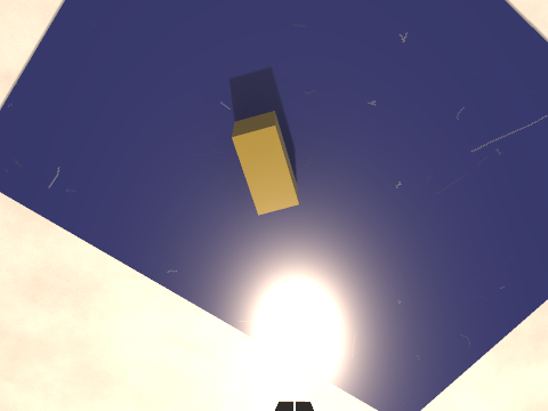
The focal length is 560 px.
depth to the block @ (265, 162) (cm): 29.5
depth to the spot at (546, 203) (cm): 33.7
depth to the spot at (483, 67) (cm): 30.0
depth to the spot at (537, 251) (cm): 35.2
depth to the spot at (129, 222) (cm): 34.0
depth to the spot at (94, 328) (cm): 37.7
